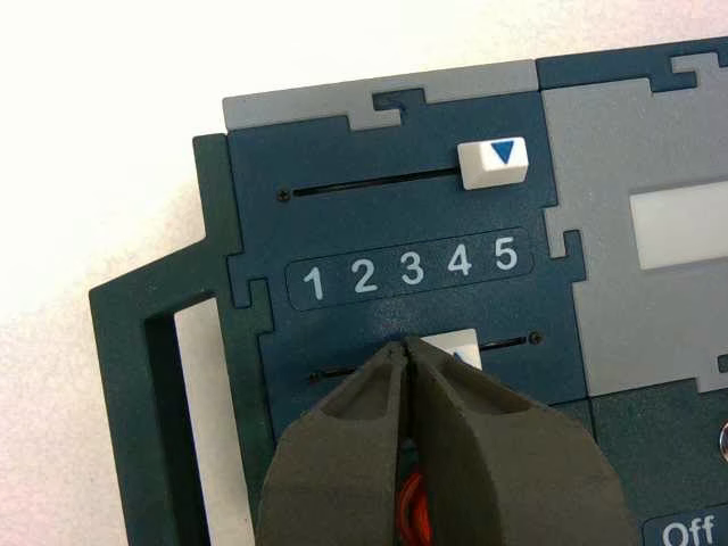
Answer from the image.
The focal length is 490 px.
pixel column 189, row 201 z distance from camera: 23.4 centimetres
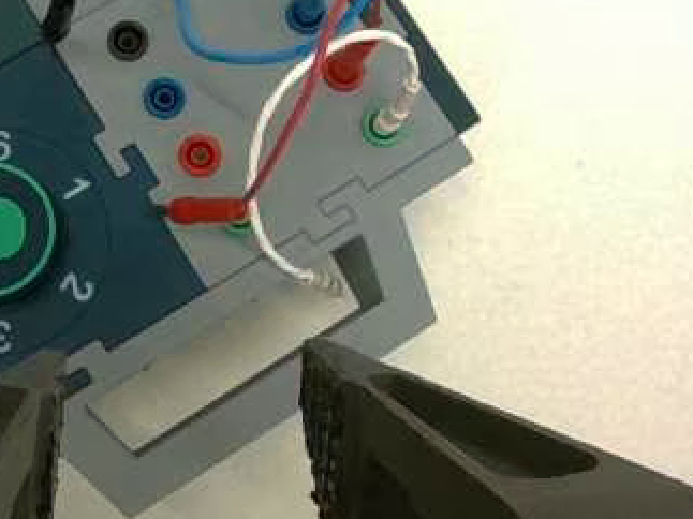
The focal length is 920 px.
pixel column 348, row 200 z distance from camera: 30.4 centimetres
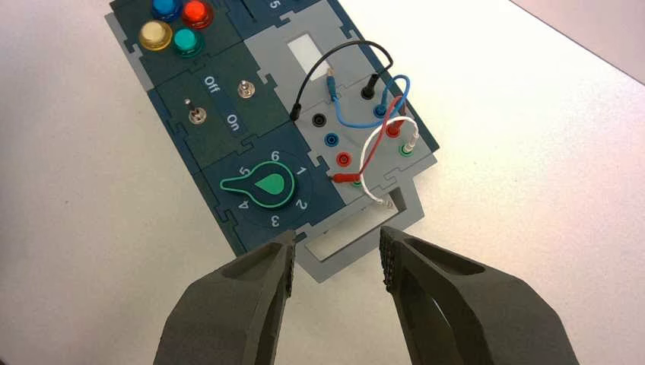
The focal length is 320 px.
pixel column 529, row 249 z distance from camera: 38.4 centimetres
